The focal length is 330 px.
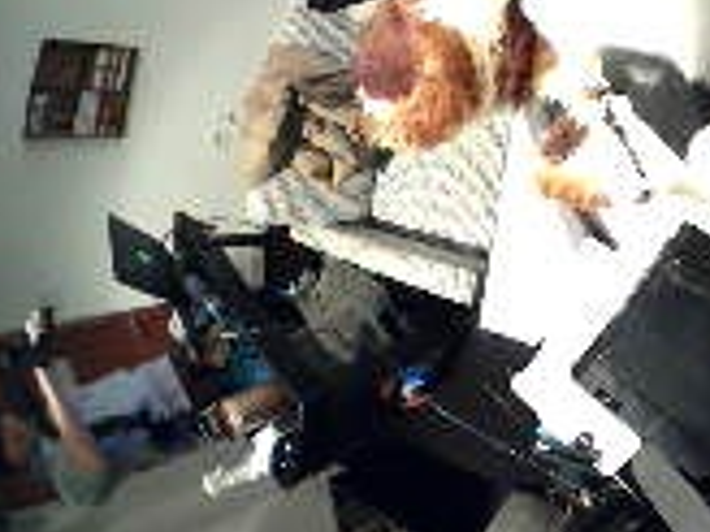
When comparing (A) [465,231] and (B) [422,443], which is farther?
(B) [422,443]

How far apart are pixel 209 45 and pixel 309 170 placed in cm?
173.9

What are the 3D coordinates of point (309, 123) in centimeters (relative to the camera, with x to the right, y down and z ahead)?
(-13.7, -37.6, 85.6)

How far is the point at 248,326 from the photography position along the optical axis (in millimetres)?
890

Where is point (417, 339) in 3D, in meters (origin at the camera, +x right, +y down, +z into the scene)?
(0.193, 0.240, 1.034)

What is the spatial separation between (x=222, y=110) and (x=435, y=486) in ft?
8.142

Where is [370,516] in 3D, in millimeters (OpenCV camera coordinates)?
(-13, 1053, 1197)

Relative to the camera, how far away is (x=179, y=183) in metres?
2.091

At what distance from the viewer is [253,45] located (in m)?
2.031

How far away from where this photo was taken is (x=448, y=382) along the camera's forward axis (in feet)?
4.366

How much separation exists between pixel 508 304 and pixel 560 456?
11.80 inches

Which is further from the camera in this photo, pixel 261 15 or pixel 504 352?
pixel 261 15

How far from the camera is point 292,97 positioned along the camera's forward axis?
2.531ft

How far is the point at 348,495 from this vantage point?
1.267m

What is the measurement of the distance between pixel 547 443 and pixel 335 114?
89.0cm

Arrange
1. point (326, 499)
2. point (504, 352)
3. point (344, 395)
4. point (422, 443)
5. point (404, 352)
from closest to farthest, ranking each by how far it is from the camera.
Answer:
point (344, 395) < point (404, 352) < point (504, 352) < point (422, 443) < point (326, 499)

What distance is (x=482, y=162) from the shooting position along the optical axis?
2.505ft

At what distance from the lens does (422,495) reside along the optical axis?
3.997 feet

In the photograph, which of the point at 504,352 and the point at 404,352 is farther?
the point at 504,352

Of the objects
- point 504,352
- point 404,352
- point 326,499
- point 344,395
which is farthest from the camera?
point 326,499

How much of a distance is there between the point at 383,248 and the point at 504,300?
0.444 meters

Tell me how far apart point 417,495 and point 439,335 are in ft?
2.468

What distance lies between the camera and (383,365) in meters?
0.884
